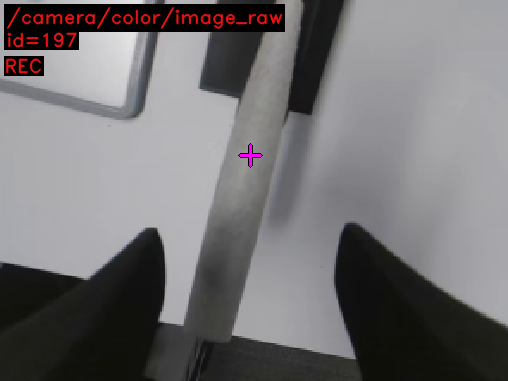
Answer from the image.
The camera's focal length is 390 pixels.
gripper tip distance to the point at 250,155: 3.2 cm.
